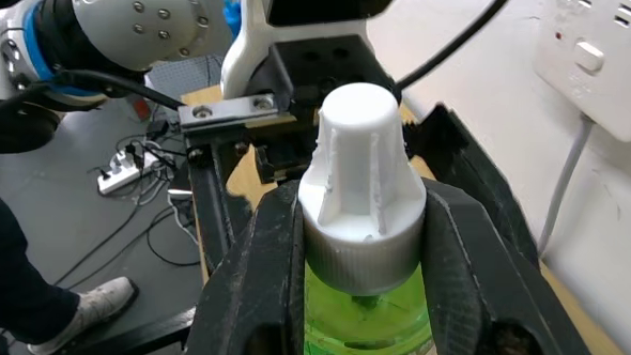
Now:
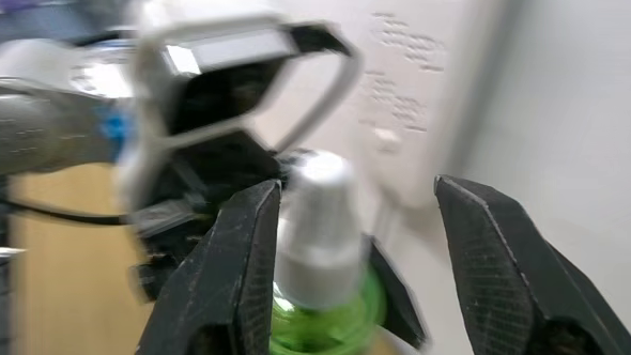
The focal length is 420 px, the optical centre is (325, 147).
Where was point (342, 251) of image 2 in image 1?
moved
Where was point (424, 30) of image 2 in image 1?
out of view
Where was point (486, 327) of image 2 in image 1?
on the gripper
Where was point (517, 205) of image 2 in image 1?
on the gripper
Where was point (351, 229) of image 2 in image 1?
moved
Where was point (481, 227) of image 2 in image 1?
on the gripper
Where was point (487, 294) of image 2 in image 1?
on the gripper
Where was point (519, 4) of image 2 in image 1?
out of view
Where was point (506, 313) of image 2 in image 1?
on the gripper
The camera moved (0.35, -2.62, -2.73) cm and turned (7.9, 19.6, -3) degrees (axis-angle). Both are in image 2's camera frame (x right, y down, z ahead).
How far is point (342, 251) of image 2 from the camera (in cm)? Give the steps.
Match in image 1: it moved, so can't triangulate
Depth: about 13.9 cm
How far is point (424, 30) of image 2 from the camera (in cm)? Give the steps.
Match in image 1: out of view, so can't triangulate
Depth: about 24.3 cm
